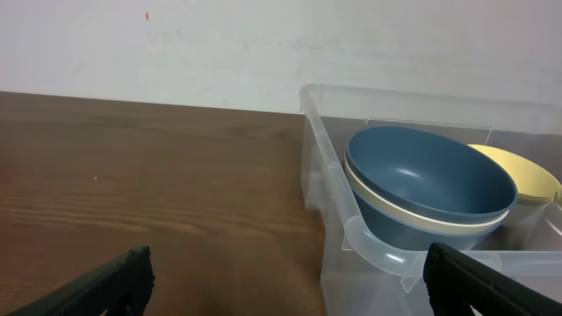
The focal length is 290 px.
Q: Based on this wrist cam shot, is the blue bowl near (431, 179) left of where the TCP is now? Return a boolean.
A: False
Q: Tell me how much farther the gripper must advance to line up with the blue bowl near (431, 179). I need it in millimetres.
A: Roughly 232 mm
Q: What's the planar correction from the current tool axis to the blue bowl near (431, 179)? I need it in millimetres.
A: 183 mm right and 105 mm down
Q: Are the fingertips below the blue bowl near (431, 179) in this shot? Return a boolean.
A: True
